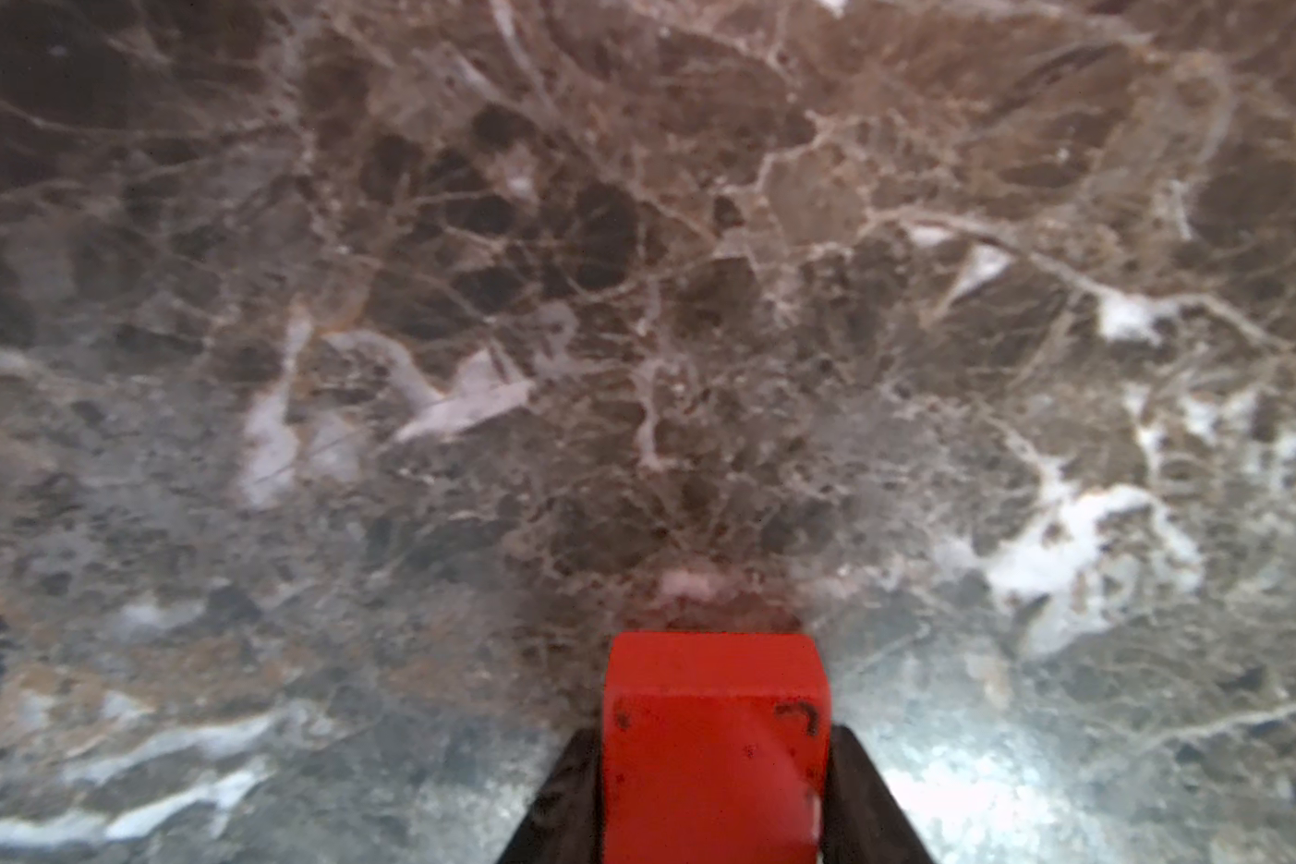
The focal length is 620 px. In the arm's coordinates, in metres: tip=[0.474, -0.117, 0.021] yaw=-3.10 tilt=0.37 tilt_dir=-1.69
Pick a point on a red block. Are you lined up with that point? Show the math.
Red block: pixel (713, 783)
Where the gripper would land: (711, 759)
Offset right in the picture ~ -0.001 m
Offset up in the picture ~ 0.006 m (as if seen from straight overhead; perspective puts the point's pixel below the landing spot)
Picture right, in the arm's axes = (cos(yaw), sin(yaw)) = (cos(-3.10), sin(-3.10)) = (-0.999, -0.042)
Picture up, in the arm's axes = (-sin(yaw), cos(yaw)) = (0.042, -0.999)
Move = offset right * picture right + offset up * picture up = -0.001 * (-0.999, -0.042) + 0.006 * (0.042, -0.999) = (0.001, -0.006) m
Goal = tip + move = (0.474, -0.117) + (0.001, -0.006) = (0.475, -0.123) m
Distance to move = sqrt(0.001**2 + (-0.006)**2) = 0.006 m
Lined up (within 0.02 m)? 0.006 < 0.02, so yes
